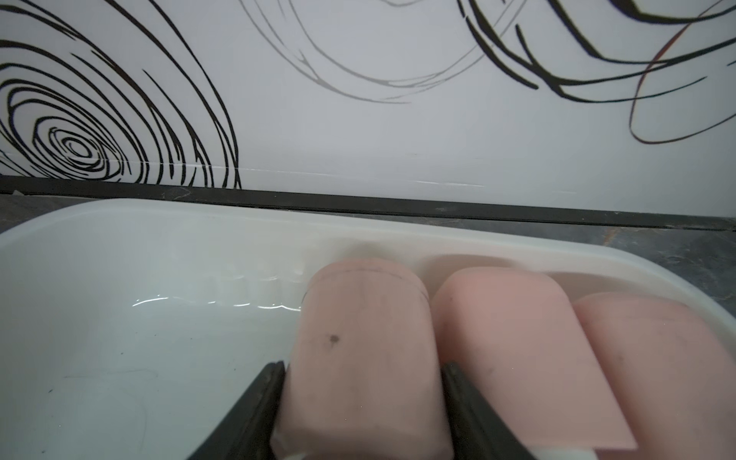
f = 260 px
<question>how much to nudge the hand left or right for the white plastic tray at (119, 234)
(in inches) Return JSON. Positive means left.</question>
<answer>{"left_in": 5.0}</answer>
<question>How far to go forward till I'm level with the white plastic tray at (119, 234)? (in inches) Return JSON.</question>
<answer>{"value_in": 2.2}</answer>
